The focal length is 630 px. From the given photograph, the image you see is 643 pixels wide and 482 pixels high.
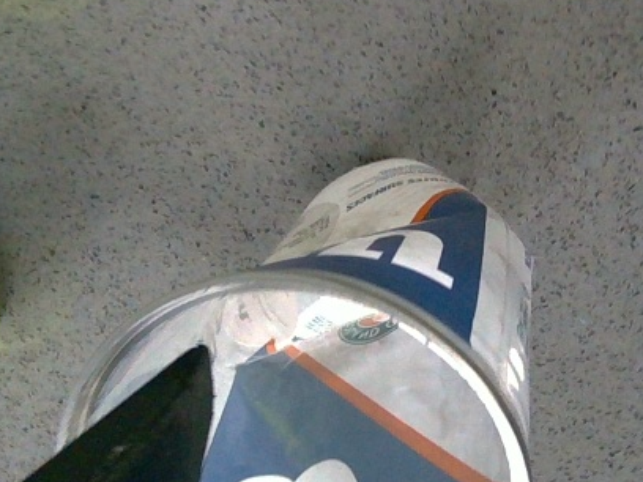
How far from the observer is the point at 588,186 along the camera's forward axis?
10.85 inches

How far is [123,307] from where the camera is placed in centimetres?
33.7

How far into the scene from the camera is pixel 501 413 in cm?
9.1

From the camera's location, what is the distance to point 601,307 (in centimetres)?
28.2

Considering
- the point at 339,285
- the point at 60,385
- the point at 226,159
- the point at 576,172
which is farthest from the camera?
the point at 60,385

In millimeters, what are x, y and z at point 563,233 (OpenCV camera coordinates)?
(112, -3, 281)

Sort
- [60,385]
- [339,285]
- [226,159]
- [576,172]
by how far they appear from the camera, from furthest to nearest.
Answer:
1. [60,385]
2. [226,159]
3. [576,172]
4. [339,285]

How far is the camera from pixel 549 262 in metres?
0.284

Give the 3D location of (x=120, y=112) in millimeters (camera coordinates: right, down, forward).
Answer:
(-98, -63, 322)

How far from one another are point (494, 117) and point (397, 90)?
4.6 cm

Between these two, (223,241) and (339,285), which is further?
(223,241)

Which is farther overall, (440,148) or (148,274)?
(148,274)

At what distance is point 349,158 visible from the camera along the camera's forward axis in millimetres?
299

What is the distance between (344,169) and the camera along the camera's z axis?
30.1cm

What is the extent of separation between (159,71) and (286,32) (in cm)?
6.6

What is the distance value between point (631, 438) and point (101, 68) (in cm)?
31.5

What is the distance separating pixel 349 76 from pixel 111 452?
0.243 meters

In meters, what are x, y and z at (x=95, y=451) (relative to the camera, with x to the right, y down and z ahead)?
(-0.026, 0.025, 0.077)

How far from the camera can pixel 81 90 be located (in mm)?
325

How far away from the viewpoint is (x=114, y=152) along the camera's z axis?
1.068ft

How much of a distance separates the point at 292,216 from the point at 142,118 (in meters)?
0.089

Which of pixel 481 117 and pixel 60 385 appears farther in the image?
pixel 60 385

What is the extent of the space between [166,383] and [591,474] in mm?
272
